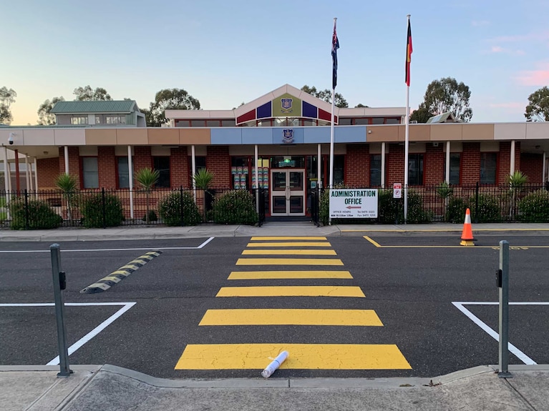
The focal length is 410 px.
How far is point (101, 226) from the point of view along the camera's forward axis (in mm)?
16306

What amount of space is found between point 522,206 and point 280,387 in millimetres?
16139

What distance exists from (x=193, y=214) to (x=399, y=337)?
1253cm

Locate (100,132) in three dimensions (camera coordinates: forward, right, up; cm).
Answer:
(1829, -780, 328)

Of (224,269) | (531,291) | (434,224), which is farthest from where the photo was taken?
(434,224)

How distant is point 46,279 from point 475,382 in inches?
316

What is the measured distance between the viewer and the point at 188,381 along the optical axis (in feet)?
12.8

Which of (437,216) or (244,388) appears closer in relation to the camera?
(244,388)

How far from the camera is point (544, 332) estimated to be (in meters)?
5.17

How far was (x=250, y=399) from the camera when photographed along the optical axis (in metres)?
3.50

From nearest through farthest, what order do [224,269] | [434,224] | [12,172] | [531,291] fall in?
[531,291], [224,269], [434,224], [12,172]

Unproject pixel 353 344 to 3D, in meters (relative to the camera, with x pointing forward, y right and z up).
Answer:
(4.88, 0.94, -1.66)

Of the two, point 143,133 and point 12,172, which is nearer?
point 143,133

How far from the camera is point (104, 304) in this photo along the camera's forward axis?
21.5 ft

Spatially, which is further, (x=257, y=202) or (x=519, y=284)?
(x=257, y=202)

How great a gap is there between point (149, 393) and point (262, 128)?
51.1 feet

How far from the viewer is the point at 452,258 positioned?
9824 mm

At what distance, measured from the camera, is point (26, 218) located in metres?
16.3

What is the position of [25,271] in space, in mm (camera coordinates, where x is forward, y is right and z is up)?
(9182, -5610, -1482)

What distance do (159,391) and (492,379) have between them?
300 cm

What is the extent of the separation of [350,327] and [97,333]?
3.32 m

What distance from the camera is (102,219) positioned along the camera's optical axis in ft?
53.4

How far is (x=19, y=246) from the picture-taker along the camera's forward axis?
13.0 meters
